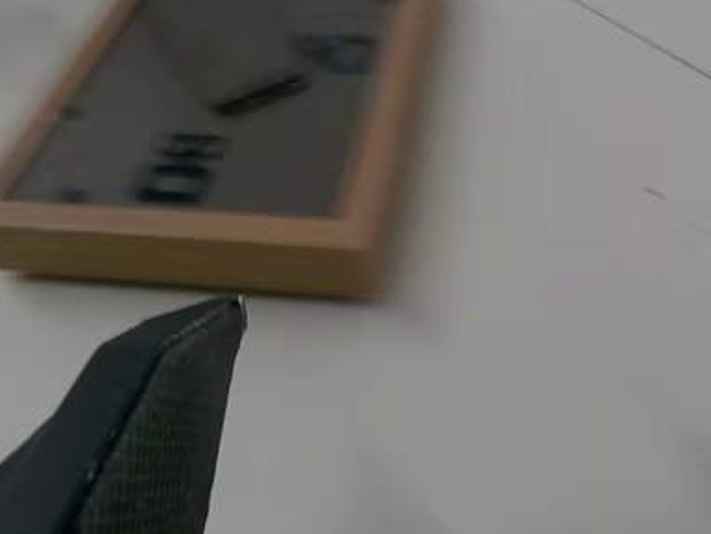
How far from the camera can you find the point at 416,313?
0.605ft

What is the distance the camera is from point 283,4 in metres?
0.24

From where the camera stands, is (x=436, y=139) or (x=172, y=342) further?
(x=436, y=139)

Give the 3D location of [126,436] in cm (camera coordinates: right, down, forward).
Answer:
(-2.0, 1.5, 6.8)

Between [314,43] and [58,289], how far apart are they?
106 millimetres

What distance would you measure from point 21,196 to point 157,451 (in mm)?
153

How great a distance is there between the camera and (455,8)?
0.27 meters

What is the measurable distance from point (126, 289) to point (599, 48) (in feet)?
0.56

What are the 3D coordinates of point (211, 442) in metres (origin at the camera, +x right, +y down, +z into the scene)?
(-0.018, 0.022, 0.092)

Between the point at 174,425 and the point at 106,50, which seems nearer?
the point at 174,425

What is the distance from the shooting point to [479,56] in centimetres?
24.9

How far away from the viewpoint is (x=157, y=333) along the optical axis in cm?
8.1

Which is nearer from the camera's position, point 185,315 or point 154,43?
point 185,315

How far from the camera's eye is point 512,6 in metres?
0.27

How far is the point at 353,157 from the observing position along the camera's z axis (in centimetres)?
19.2

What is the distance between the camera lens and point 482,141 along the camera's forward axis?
22.2cm

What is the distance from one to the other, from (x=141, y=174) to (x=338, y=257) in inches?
2.55

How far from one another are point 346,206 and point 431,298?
0.03 metres

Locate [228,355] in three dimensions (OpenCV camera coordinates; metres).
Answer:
(-0.017, 0.012, 0.098)

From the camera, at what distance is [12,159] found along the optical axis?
0.21 meters

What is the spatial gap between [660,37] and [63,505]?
24.4 cm
